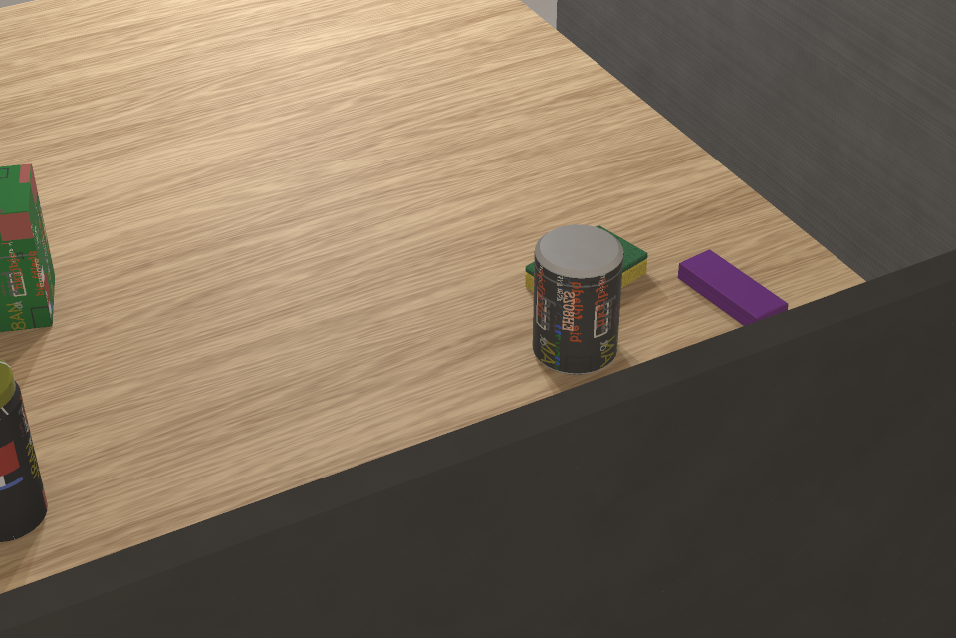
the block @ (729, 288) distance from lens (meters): 1.42
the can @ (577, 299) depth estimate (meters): 1.30
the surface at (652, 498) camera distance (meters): 0.80
